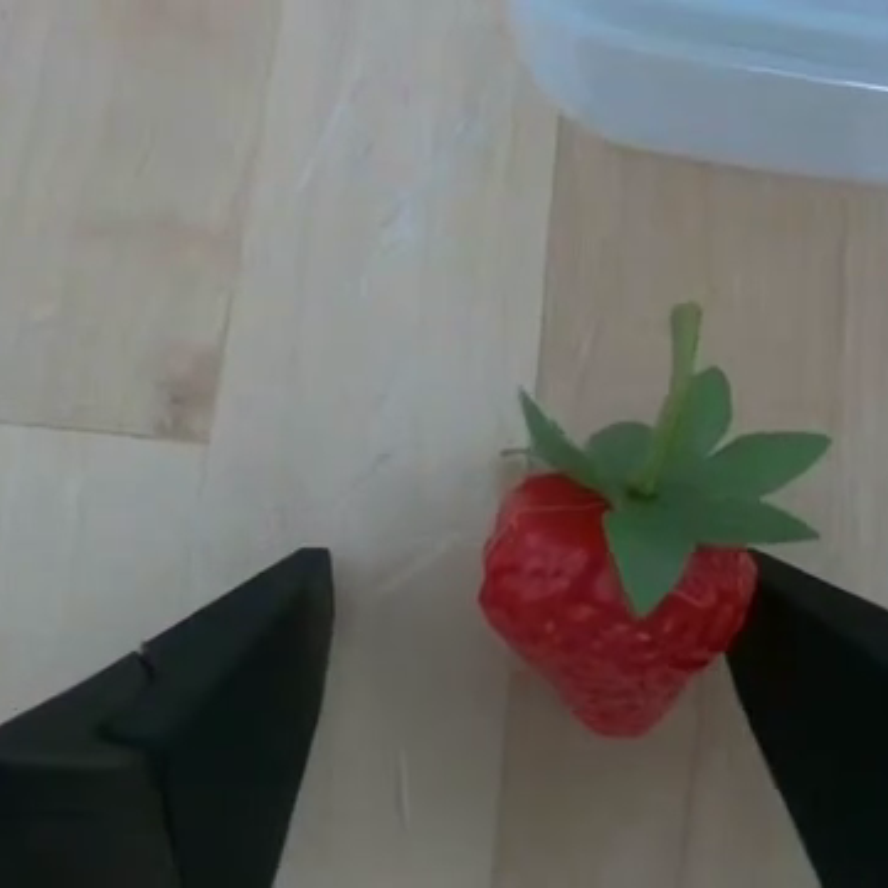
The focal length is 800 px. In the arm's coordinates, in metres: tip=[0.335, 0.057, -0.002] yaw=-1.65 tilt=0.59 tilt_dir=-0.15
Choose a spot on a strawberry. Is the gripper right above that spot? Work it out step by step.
Strawberry: at (627, 580)
Spot straight below the gripper: (531, 592)
Gap right in the image ≈ 0.006 m
Gap up in the image ≈ -0.001 m
Image right, in the arm's axes = (cos(yaw), sin(yaw)) = (cos(-1.65), sin(-1.65)) = (-0.079, -0.997)
Image up, in the arm's axes = (-sin(yaw), cos(yaw)) = (0.997, -0.079)
Move = gap right · image right + gap up · image up = 0.006 · (-0.079, -0.997) + (-0.001) · (0.997, -0.079) = (-0.001, -0.006) m
New position = tip + move = (0.335, 0.057) + (-0.001, -0.006) = (0.334, 0.051) m
Distance to move = √((-0.001)² + (-0.006)²) = 0.006 m
Lined up (within 0.02 m)? 0.006 < 0.02, so yes
